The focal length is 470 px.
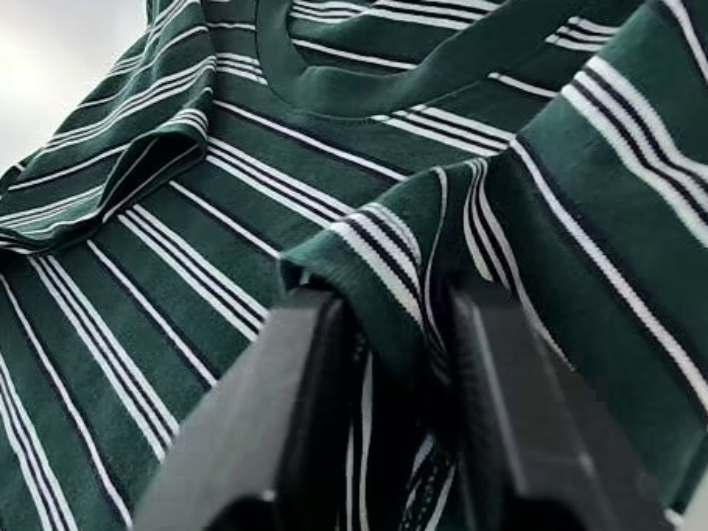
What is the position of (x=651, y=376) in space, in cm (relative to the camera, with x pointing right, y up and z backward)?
(5.5, -2.1, -8.3)

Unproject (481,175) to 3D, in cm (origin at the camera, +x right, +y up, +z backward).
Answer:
(3.0, 2.1, -10.9)

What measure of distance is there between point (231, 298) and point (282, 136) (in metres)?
0.06

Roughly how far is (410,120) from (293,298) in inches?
3.28

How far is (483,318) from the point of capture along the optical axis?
76 millimetres

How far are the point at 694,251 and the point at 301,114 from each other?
131 millimetres

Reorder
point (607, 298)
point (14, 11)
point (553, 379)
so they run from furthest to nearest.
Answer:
point (14, 11) > point (607, 298) > point (553, 379)

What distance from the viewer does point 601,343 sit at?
3.46 inches

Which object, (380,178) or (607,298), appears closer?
(607,298)

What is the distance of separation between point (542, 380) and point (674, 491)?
38 millimetres

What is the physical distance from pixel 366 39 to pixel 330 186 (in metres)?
0.06

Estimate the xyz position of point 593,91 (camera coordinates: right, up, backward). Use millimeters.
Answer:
(53, 38, -98)

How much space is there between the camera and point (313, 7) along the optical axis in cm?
19.5

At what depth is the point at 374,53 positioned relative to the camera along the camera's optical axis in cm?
16.3

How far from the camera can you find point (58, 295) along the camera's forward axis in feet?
0.66

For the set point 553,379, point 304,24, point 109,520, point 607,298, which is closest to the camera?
point 553,379

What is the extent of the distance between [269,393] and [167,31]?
224 mm

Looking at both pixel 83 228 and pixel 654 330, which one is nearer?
pixel 654 330

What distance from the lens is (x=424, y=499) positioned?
3.51 inches

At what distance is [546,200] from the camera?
100 mm

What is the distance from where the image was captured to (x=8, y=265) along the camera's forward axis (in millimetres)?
224

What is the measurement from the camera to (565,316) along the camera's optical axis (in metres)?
0.09

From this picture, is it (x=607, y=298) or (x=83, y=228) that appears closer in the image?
(x=607, y=298)
